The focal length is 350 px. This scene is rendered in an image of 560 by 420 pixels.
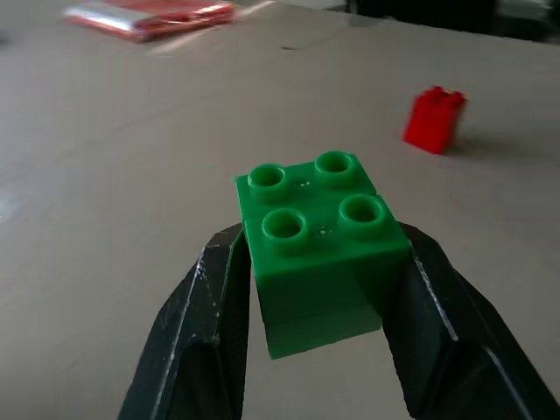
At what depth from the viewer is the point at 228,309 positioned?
6.5 centimetres

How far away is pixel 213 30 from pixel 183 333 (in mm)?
606

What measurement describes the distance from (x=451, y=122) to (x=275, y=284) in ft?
0.819

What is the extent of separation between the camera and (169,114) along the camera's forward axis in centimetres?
32.3

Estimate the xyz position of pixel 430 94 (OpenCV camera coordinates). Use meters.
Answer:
(0.118, -0.092, 0.270)

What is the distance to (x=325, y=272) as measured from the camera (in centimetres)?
7.0

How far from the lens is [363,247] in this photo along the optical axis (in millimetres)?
70

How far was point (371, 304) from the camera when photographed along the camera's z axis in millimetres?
81

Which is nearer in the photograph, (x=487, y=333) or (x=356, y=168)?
(x=487, y=333)

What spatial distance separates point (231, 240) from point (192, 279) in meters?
0.015

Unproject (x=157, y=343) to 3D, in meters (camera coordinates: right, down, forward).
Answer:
(-0.021, 0.023, 0.059)

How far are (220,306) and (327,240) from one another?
26 mm

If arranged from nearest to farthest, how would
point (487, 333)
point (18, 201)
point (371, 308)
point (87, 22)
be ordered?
1. point (487, 333)
2. point (371, 308)
3. point (18, 201)
4. point (87, 22)

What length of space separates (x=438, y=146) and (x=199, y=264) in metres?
0.255

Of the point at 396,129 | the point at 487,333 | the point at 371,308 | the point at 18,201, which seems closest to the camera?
the point at 487,333

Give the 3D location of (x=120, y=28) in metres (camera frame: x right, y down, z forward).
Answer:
(-0.238, -0.273, 0.508)

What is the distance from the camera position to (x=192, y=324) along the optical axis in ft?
0.196

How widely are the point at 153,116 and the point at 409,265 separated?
30.1 cm

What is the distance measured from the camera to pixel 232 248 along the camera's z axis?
0.076 m

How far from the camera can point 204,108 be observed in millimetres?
336

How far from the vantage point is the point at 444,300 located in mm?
61

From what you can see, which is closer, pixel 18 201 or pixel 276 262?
pixel 276 262

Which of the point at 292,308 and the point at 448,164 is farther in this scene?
the point at 448,164
